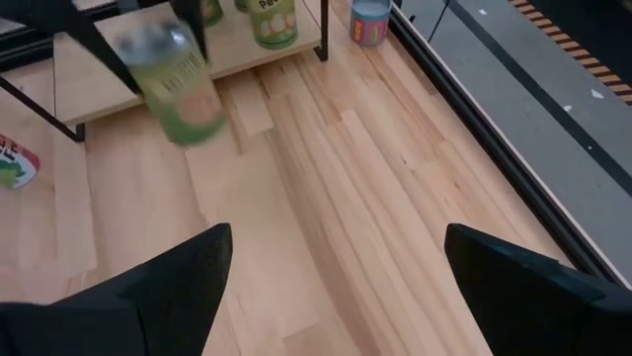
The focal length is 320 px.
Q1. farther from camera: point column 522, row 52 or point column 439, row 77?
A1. point column 522, row 52

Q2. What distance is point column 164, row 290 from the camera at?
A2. 6.6 cm

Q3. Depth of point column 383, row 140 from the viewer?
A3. 45.7 cm

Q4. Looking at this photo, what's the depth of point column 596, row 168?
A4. 133.8 cm

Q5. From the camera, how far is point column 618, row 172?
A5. 132.7 cm

